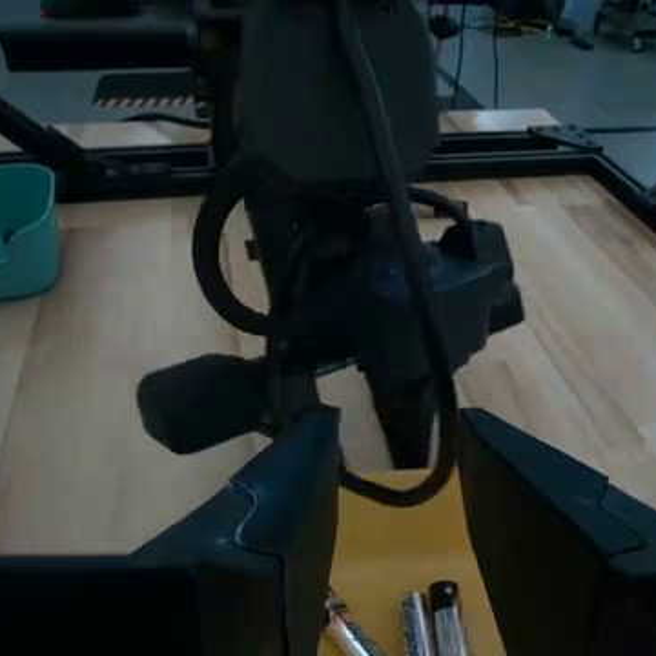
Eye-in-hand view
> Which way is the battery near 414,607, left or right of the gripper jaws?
Right.
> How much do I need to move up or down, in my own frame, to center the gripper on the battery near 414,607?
Down: 15.0 centimeters.
